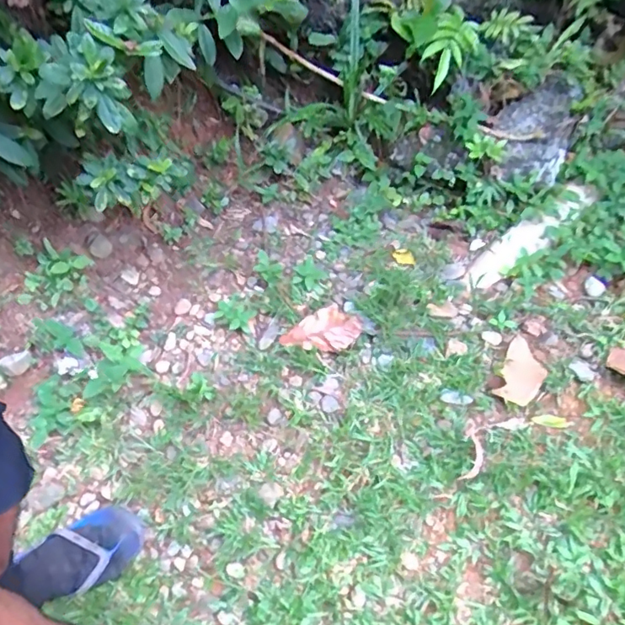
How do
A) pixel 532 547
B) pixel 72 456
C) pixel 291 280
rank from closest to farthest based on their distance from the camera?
pixel 532 547, pixel 72 456, pixel 291 280

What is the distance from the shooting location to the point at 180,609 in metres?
0.866

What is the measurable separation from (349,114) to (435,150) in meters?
0.245

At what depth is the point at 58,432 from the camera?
100.2 centimetres

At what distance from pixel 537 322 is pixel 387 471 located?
1.365 ft

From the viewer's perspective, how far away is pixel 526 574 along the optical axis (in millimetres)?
826

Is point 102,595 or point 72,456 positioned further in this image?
point 72,456

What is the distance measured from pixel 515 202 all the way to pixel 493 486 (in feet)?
1.961

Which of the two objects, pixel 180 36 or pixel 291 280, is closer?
pixel 180 36

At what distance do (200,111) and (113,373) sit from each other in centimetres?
75.0

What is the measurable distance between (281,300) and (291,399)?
214 mm

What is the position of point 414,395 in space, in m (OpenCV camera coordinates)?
(0.181, 0.147, 0.968)

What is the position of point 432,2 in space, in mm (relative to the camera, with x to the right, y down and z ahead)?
(257, -663, 1170)

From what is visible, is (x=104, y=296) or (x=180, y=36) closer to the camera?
(x=180, y=36)

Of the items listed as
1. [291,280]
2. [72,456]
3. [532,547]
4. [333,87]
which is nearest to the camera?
[532,547]

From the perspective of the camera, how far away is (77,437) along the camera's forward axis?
0.998 metres

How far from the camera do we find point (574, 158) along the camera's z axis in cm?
117.1

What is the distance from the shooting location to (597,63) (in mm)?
1199

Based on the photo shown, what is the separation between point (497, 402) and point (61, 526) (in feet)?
2.617

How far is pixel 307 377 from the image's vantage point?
39.82 inches

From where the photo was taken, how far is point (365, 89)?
1.322m

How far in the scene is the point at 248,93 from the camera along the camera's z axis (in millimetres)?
1409

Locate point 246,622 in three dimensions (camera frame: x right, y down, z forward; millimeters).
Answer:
(-102, 476, 840)
